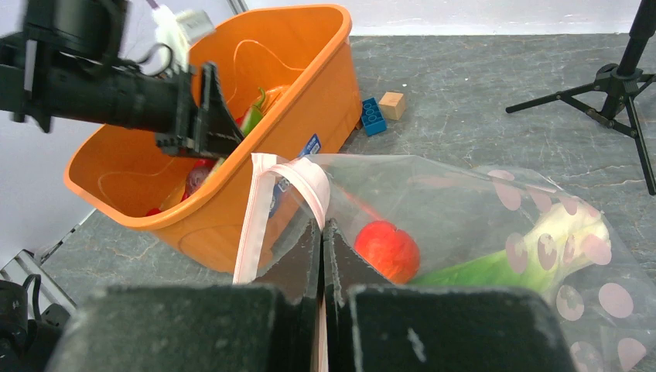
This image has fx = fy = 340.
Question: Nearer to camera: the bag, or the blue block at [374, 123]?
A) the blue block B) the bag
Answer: B)

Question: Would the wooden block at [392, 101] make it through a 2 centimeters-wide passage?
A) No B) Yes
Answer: A)

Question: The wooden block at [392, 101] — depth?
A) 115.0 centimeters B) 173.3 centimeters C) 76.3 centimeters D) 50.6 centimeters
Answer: D)

